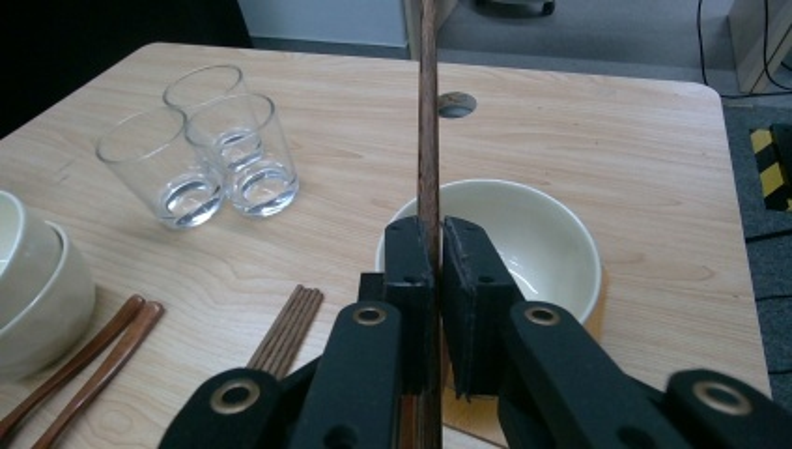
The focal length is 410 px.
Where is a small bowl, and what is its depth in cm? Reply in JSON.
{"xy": [542, 238], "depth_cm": 25.5}
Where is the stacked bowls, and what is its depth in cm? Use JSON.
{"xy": [38, 290], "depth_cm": 25.3}
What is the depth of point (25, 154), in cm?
49.4
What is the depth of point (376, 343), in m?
0.062
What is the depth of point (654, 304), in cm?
26.4
